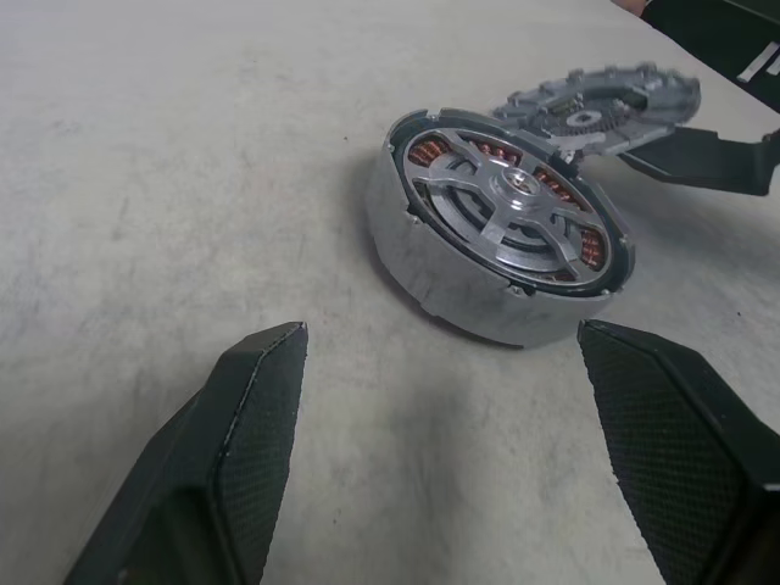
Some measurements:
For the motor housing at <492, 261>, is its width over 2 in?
Yep.
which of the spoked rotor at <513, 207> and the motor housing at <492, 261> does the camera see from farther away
The spoked rotor.
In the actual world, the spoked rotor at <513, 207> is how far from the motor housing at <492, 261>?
3.1 cm.
